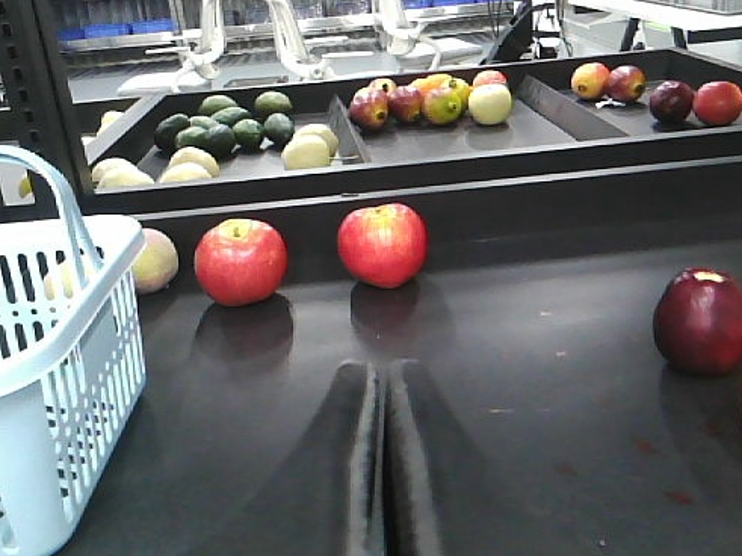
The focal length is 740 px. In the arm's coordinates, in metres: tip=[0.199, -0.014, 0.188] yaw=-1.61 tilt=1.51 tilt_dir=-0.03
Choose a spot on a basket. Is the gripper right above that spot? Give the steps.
Basket: at (23, 370)
Where the gripper would land: below the image
Offset right in the image ≈ -0.201 m
Offset up in the image ≈ 0.250 m
Image right, in the arm's axes = (cos(yaw), sin(yaw)) = (cos(-1.61), sin(-1.61)) = (-0.039, -0.999)
Image up, in the arm's axes = (-sin(yaw), cos(yaw)) = (0.999, -0.039)
Move = offset right · image right + offset up · image up = -0.201 · (-0.039, -0.999) + 0.250 · (0.999, -0.039) = (0.258, 0.191) m
Goal = tip + move = (0.199, -0.014) + (0.258, 0.191) = (0.457, 0.177) m
Length of the move = √(0.258² + 0.191²) = 0.321 m
Lined up (within 0.02 m)? 0.321 ≥ 0.02, so no
